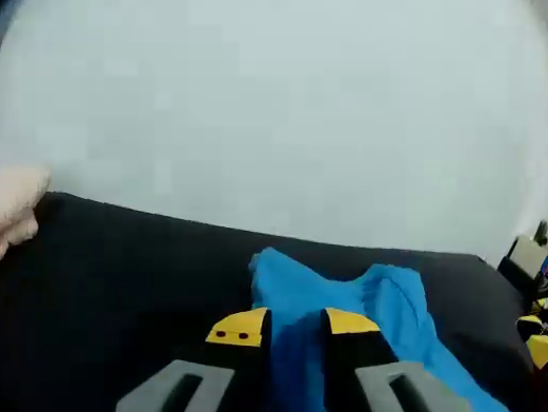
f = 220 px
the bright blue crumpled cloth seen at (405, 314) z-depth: 6.1 in.
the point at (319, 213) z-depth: 12.8 in.
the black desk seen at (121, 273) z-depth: 6.1 in.
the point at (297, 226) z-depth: 12.9 in.
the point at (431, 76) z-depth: 9.9 in.
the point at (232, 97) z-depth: 9.4 in.
